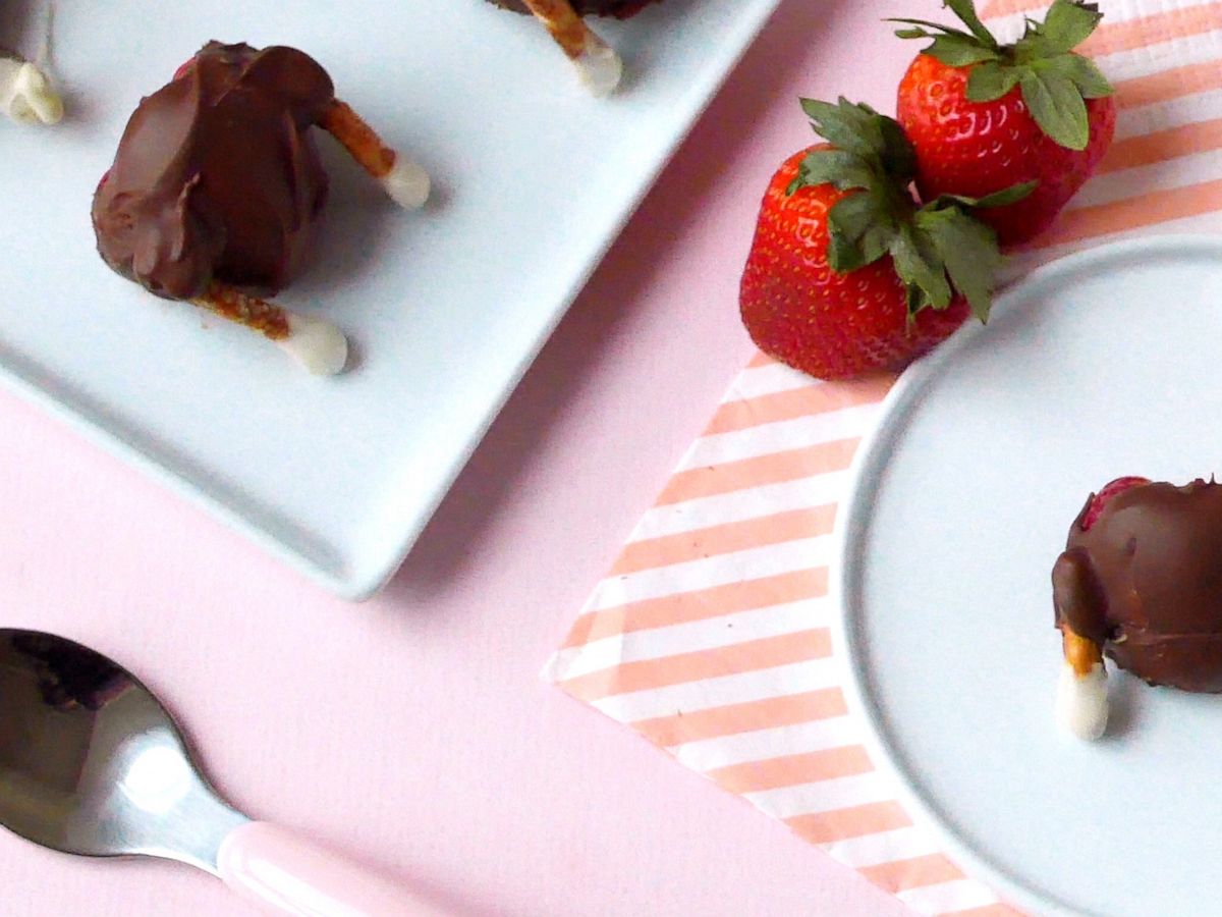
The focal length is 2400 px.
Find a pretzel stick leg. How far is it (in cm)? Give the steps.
Pixel: (282, 328)
Opposite edges: (206, 292), (346, 360)
Size in pixels = √((346 − 206)² + (360 − 292)²) = 156 px
Physical size ≈ 2.6 cm
Depth = focal length × physical size / size in pixels = 2400 × 2.6 / 156 = 40.0 cm
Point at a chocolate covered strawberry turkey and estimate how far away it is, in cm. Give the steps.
Pixel: (238, 187)
Opposite edges: (212, 309), (268, 48)
Size in pixels = √((268 − 212)² + (309 − 48)²) = 267 px
Physical size ≈ 4.3 cm
Depth = focal length × physical size / size in pixels = 2400 × 4.3 / 267 = 38.7 cm
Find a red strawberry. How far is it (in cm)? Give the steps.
Pixel: (859, 254)
Opposite edges: (849, 103), (866, 371)
Size in pixels = √((866 − 849)² + (371 − 103)²) = 269 px
Physical size ≈ 4.1 cm
Depth = focal length × physical size / size in pixels = 2400 × 4.1 / 269 = 36.6 cm
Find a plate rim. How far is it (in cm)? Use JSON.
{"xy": [1154, 247], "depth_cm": 38.9}
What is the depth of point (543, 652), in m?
0.40
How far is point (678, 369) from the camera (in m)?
0.41
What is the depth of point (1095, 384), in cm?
38.9
